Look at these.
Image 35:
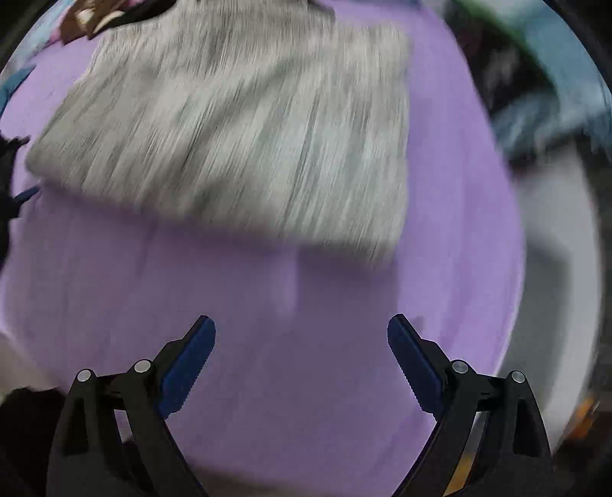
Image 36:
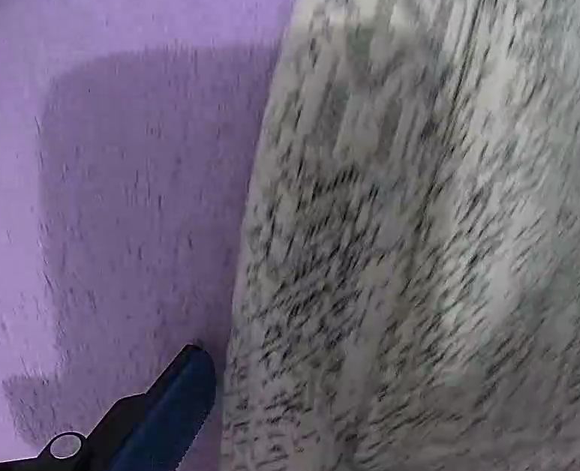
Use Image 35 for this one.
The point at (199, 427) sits 18.9 centimetres from the camera.
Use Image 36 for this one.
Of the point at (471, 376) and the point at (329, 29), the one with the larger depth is the point at (471, 376).
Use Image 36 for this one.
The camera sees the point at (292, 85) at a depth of 9.8 centimetres.
